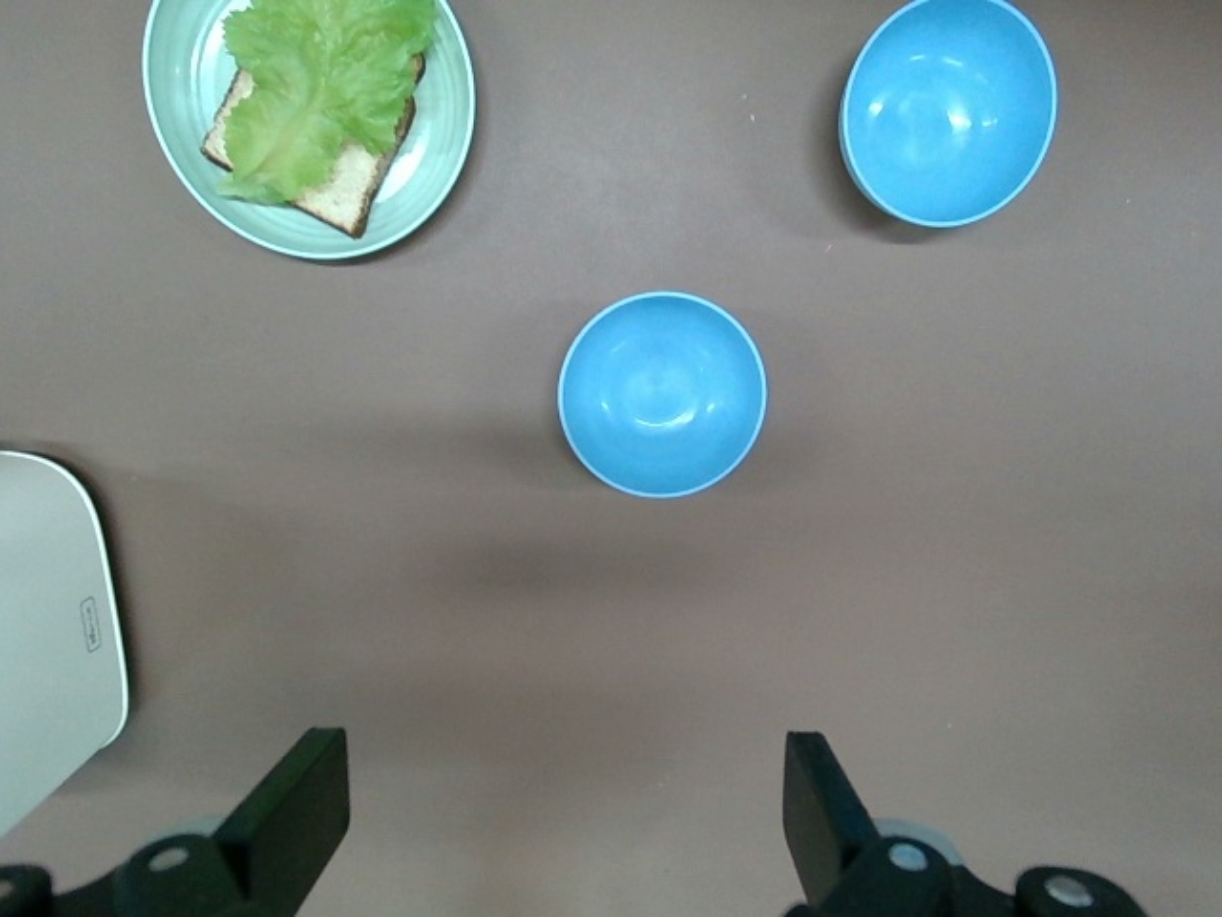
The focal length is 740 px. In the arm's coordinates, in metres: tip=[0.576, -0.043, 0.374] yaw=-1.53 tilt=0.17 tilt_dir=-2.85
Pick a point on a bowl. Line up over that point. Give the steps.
Bowl: pixel (663, 383)
Where the gripper would land: (579, 432)
Offset right in the image ≈ 0.059 m
Offset up in the image ≈ 0.027 m
Image right, in the arm's axes = (cos(yaw), sin(yaw)) = (cos(-1.53), sin(-1.53)) = (0.041, -0.999)
Image up, in the arm's axes = (-sin(yaw), cos(yaw)) = (0.999, 0.041)
Move = offset right × image right + offset up × image up = 0.059 × (0.041, -0.999) + 0.027 × (0.999, 0.041) = (0.029, -0.058) m
New position = tip + move = (0.576, -0.043) + (0.029, -0.058) = (0.605, -0.101) m
Length of the move = √(0.029² + (-0.058)²) = 0.065 m
Lined up before the move (within 0.02 m)? 0.065 ≥ 0.02, so no
